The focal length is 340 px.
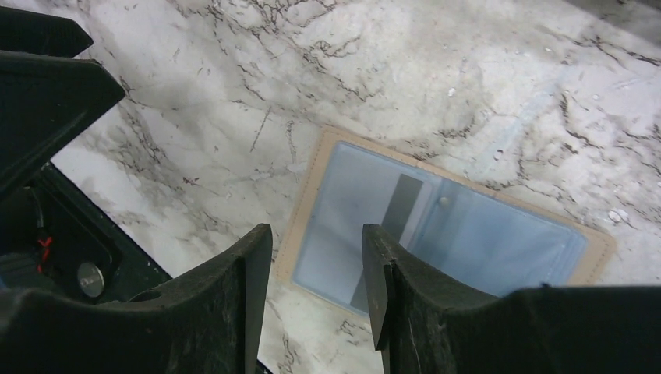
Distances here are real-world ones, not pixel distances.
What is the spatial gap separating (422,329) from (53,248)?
1.149 ft

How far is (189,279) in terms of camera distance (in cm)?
8.6

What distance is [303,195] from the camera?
21.2 centimetres

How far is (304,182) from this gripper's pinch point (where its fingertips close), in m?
0.067

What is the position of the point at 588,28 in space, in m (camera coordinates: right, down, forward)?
(0.118, -0.074, 0.154)

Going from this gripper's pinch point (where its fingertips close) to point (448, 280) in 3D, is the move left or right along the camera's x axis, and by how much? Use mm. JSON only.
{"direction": "right", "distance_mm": 36}

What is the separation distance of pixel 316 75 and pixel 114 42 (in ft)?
0.539

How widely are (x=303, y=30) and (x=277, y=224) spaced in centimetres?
12.0

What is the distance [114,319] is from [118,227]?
10.77 inches

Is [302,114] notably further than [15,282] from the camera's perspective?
No

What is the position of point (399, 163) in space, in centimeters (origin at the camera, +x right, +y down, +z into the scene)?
(3.7, -1.4, 18.8)

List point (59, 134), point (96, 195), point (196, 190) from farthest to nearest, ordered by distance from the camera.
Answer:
point (96, 195), point (196, 190), point (59, 134)

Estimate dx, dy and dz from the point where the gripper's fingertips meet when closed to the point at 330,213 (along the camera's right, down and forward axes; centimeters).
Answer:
(0.5, -0.3, 5.8)

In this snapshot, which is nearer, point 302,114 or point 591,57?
point 591,57

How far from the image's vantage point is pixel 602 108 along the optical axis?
0.512ft

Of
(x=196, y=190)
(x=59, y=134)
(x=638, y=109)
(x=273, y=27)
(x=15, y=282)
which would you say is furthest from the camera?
(x=15, y=282)

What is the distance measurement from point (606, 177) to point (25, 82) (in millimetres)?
228

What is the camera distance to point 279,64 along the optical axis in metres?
0.206

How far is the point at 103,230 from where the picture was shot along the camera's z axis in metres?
0.276

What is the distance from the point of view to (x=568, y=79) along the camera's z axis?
159 millimetres

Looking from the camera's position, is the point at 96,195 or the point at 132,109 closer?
the point at 132,109

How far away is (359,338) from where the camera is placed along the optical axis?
8.40 inches

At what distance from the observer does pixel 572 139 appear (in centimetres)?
16.2

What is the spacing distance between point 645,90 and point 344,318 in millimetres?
195

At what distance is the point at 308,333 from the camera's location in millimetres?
225

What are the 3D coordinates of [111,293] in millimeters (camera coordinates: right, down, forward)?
(-187, 88, 283)

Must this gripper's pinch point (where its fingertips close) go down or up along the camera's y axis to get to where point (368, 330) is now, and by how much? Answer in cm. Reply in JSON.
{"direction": "down", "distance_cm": 7.0}
